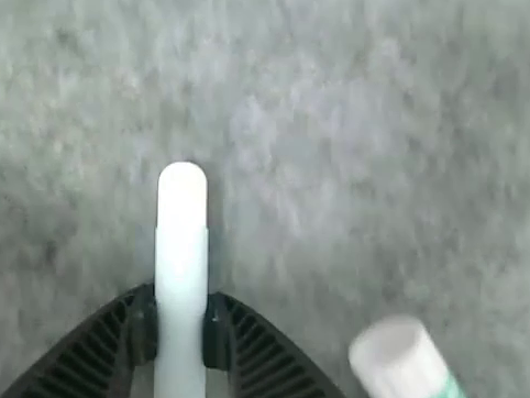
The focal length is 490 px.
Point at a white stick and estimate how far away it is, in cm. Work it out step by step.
Location: (181, 247)
Edge pixels: (157, 325), (202, 325)
Size in pixels = 202 - 157 = 45 px
Physical size: about 1.1 cm
Depth = focal length * physical size / size in pixels = 490 * 1.1 / 45 = 12.0 cm
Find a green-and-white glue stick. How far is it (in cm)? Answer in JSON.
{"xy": [415, 396], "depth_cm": 11.5}
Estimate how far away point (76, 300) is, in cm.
12.1
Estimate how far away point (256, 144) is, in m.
0.121
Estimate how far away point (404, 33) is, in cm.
12.1
